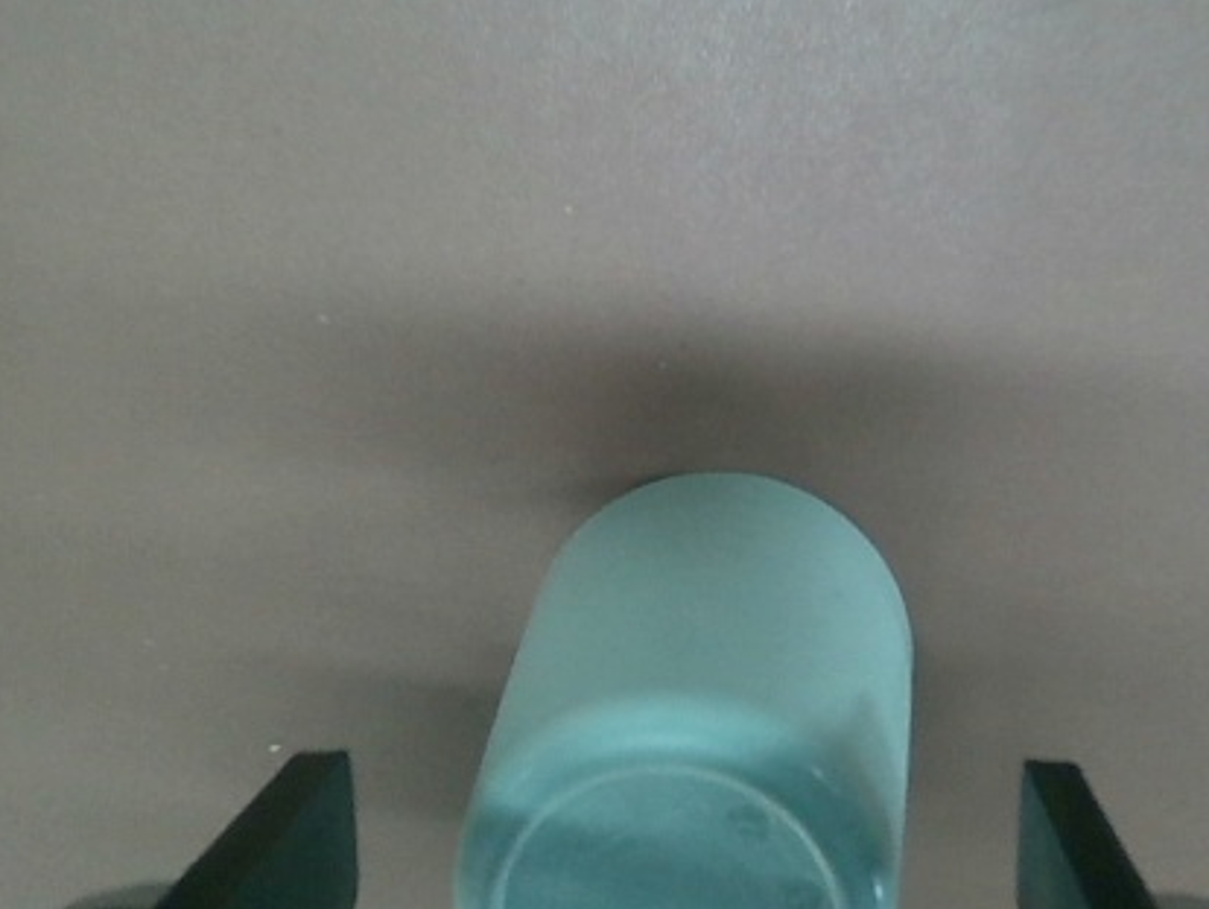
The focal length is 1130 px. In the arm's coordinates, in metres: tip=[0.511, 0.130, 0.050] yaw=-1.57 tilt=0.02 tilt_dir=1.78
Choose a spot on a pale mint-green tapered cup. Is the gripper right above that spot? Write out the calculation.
Pale mint-green tapered cup: pixel (684, 796)
Going straight down, the gripper lands at: (697, 787)
Error right in the image ≈ 0.001 m
Error up in the image ≈ 0.013 m
Image right, in the arm's axes = (cos(yaw), sin(yaw)) = (cos(-1.57), sin(-1.57)) = (0.001, -1.000)
Image up, in the arm's axes = (-sin(yaw), cos(yaw)) = (1.000, 0.001)
Move = error right × image right + error up × image up = 0.001 × (0.001, -1.000) + 0.013 × (1.000, 0.001) = (0.013, -0.001) m
Target = tip + move = (0.511, 0.130) + (0.013, -0.001) = (0.524, 0.129) m
Length of the move = √(0.013² + (-0.001)²) = 0.013 m
Lined up (within 0.02 m)? 0.013 < 0.02, so yes
